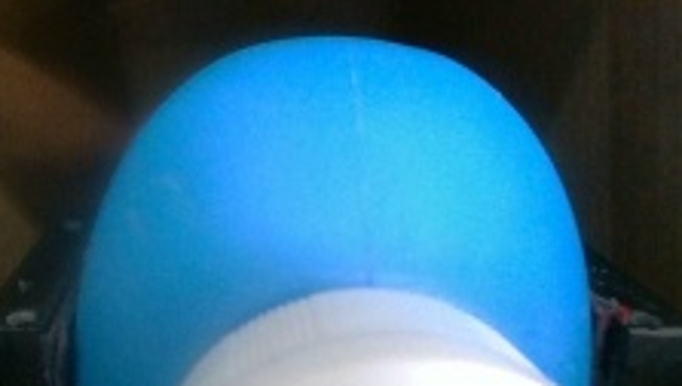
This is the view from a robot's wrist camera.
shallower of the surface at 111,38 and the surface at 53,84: surface at 53,84
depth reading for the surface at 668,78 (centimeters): 8.4
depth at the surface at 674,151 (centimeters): 8.5
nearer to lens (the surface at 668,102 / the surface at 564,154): surface at 668,102
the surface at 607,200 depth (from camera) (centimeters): 9.3
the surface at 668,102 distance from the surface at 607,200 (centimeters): 1.5
